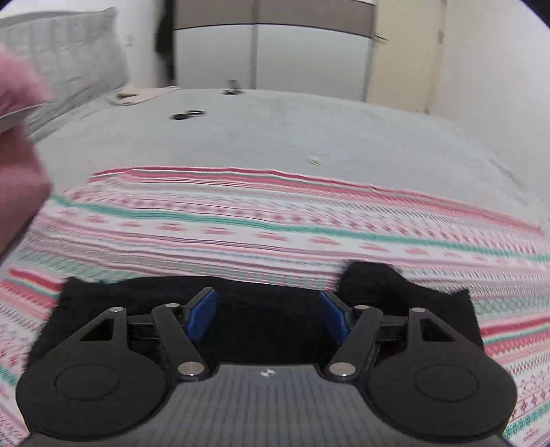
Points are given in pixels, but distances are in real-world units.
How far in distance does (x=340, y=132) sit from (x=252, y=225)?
501mm

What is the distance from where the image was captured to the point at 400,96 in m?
1.864

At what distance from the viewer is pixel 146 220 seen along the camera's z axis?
0.348 meters

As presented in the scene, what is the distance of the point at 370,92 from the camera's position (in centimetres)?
181.7

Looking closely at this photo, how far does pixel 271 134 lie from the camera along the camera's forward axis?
0.636m

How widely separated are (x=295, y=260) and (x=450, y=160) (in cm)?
70.8

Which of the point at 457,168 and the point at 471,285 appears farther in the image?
the point at 457,168

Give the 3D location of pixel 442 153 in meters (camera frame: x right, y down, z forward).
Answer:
(0.579, -0.257, 0.686)

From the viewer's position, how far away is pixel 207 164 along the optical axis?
1.606ft

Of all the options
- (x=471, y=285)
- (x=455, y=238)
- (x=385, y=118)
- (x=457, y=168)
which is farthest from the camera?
(x=385, y=118)

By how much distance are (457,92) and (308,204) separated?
2.193 metres

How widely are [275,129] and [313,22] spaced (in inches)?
55.21

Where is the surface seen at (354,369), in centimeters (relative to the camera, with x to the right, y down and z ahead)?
(2.2, 3.6, 5.7)

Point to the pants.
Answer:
(268, 309)

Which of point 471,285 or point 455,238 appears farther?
point 455,238

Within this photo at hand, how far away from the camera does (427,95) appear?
5.908 feet

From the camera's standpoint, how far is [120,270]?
27.7 centimetres

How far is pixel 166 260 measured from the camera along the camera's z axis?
0.295 m

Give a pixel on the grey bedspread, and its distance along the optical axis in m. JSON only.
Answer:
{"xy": [275, 138], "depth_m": 0.615}
